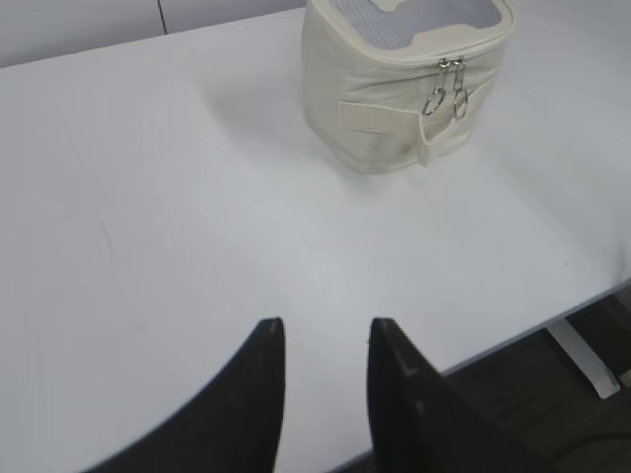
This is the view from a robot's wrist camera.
Comparing pixel (539, 20) with the pulls located at (433, 101), the object at greater depth is pixel (539, 20).
Between pixel (534, 117) and pixel (28, 318), the more distant from the lens is pixel (534, 117).
Comparing pixel (425, 152) and pixel (548, 56), the more distant object is pixel (548, 56).
As the crow flies, pixel (28, 318) to the pulls located at (433, 101) is 40.7 centimetres.
Between pixel (340, 329) and pixel (106, 84), the lens is nearest to pixel (340, 329).
A string stretched from pixel (534, 117) to pixel (425, 152) would measure 22.0 centimetres.
The estimated distance from pixel (548, 56) to pixel (340, 329) is 53.4 centimetres.
